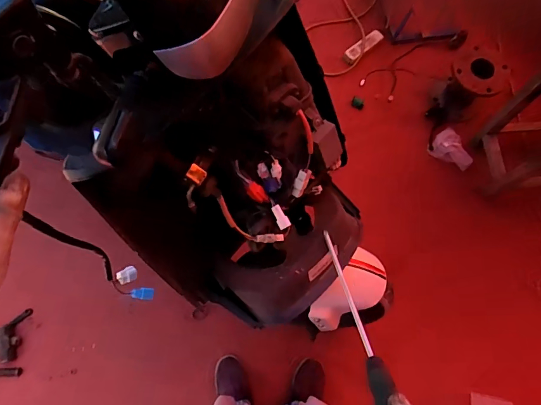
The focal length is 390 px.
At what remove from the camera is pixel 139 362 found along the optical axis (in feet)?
4.058

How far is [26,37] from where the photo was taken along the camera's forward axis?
0.714ft

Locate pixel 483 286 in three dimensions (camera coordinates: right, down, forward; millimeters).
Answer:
(870, 344, 1582)

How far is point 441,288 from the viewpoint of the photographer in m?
1.737

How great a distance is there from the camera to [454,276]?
1686 mm

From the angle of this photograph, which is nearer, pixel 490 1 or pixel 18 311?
pixel 18 311

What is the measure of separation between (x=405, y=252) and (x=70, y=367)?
4.754ft

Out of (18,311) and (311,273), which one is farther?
(18,311)

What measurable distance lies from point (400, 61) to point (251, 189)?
135.3 centimetres

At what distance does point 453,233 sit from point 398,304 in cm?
45.8

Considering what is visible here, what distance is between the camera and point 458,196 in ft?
5.218

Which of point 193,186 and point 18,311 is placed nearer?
point 193,186

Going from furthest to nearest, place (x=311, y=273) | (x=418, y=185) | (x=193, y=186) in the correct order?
(x=418, y=185) > (x=311, y=273) > (x=193, y=186)

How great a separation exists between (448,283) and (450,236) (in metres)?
0.210

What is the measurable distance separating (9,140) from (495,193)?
158.7 centimetres

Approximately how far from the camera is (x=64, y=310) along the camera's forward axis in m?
1.277

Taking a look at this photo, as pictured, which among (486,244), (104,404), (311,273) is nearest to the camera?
(311,273)

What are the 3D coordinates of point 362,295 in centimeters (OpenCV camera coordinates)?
(22.1, 22.4, 93.2)

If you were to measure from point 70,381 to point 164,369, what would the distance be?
0.289 meters

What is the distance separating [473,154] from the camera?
4.793 feet

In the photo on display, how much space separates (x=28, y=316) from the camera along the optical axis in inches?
49.42

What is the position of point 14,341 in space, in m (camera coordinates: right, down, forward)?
(-0.790, 0.429, 1.191)

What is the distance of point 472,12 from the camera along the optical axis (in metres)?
1.720
